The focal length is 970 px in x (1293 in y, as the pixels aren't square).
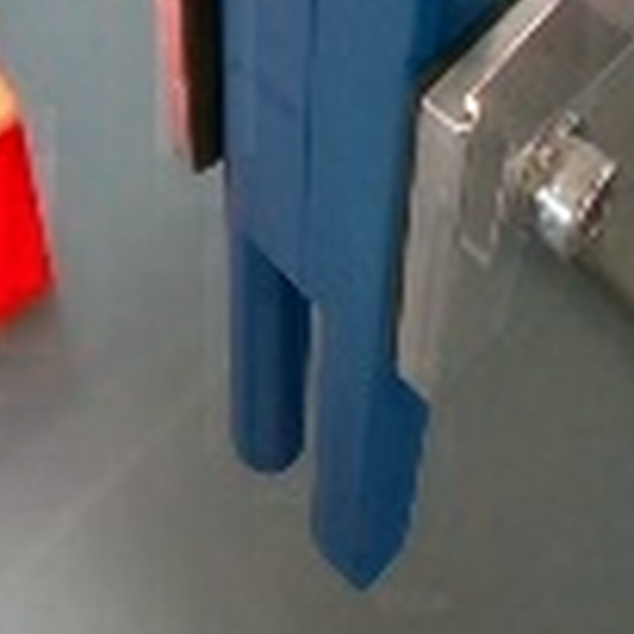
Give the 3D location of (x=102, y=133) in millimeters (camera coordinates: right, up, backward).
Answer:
(-68, 43, -309)

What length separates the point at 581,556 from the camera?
0.24 metres

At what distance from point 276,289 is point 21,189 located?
11.4 centimetres

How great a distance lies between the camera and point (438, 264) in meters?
0.12

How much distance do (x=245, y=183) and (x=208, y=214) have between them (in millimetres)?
150

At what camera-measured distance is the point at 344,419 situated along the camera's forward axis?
15.2cm

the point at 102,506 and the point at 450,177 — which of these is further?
the point at 102,506

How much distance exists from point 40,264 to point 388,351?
0.517ft

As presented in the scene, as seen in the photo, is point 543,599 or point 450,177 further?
point 543,599

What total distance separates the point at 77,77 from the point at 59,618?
0.15 m

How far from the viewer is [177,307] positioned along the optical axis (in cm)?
27.6

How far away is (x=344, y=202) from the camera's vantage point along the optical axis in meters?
0.13

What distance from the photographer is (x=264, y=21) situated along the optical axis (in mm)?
128

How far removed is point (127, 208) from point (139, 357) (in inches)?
1.71

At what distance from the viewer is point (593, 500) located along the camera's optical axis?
252 mm

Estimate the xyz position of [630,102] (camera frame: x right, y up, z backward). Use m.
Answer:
(0.087, 0.044, -0.275)

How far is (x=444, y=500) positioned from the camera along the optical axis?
250 mm

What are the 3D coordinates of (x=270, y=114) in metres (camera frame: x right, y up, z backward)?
(-0.006, 0.021, -0.135)

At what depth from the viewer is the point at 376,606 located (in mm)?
235

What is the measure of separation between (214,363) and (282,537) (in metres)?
0.04
